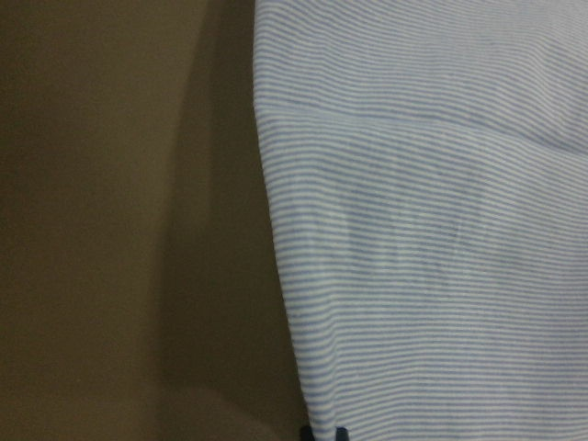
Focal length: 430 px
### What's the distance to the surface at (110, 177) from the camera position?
~6.5 inches

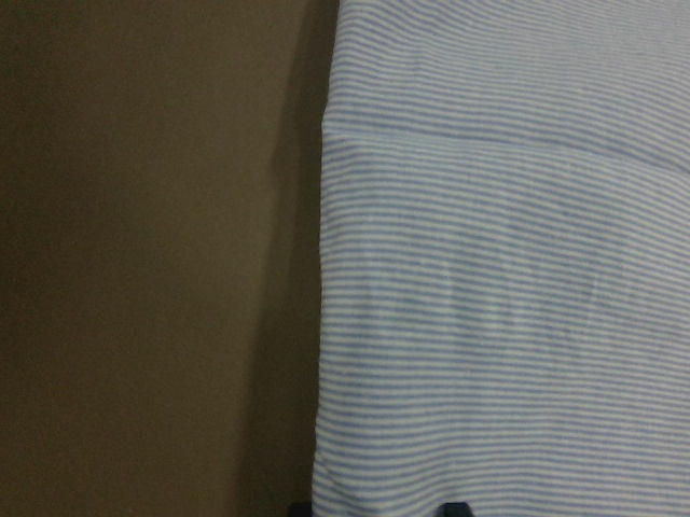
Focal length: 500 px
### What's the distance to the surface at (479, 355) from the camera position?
~7.1 inches

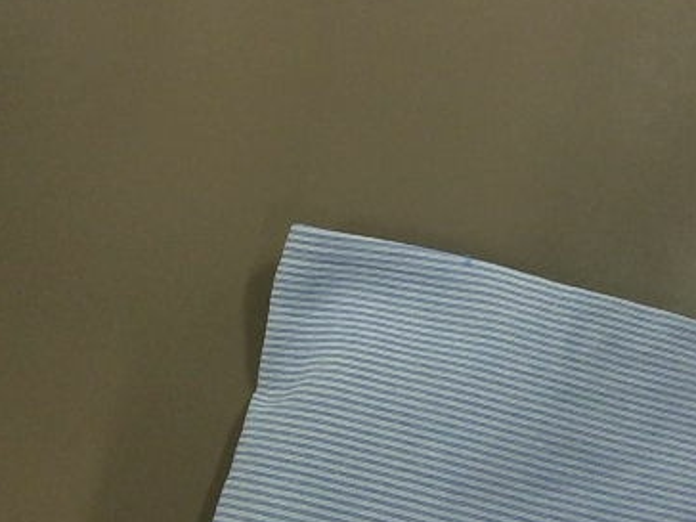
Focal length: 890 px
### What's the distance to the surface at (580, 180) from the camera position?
~12.2 inches

